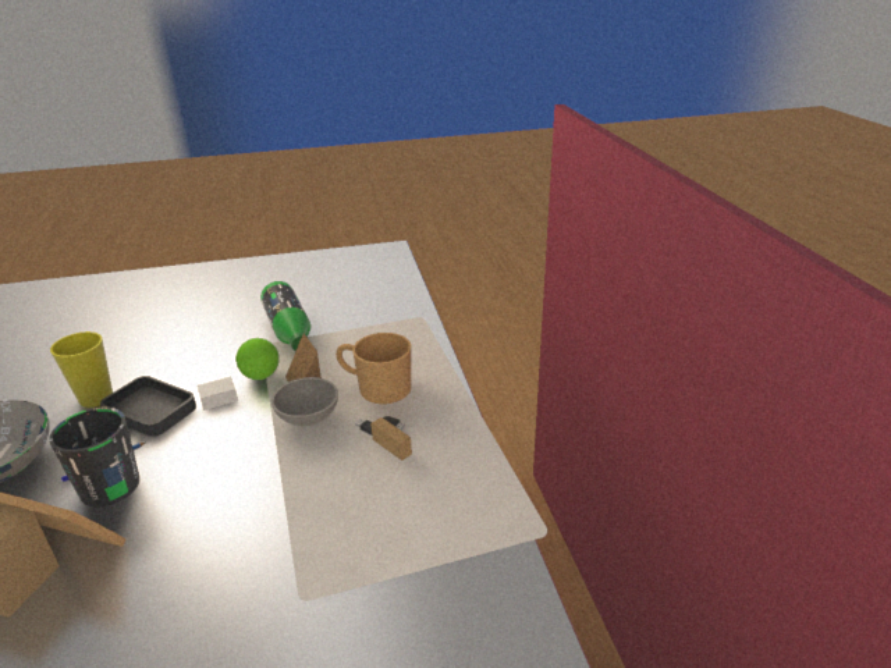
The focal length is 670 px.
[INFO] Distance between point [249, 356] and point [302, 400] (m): 0.11 m
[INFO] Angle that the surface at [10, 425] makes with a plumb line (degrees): 48°
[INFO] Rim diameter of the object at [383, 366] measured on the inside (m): 0.08 m
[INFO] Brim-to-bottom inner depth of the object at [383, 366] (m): 0.07 m
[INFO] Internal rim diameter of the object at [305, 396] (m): 0.09 m
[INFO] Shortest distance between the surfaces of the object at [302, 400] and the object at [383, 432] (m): 0.06 m
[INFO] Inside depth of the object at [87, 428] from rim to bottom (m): 0.09 m
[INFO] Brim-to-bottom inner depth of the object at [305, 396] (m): 0.04 m
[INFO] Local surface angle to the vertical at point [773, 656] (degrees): 0°
